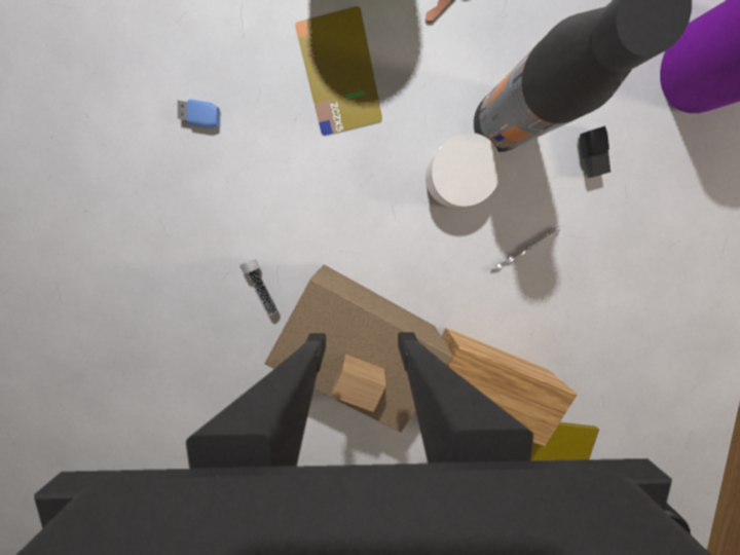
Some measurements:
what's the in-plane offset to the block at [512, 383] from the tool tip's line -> Right 12.9 cm, down 8.0 cm
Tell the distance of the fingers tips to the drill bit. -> Approximately 20.2 cm
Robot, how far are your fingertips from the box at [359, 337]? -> Approximately 7.6 cm
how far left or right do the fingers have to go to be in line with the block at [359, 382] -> Left 0.2 cm
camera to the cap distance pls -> Approximately 22.9 cm
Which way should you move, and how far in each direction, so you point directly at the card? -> Left 1.7 cm, up 17.9 cm
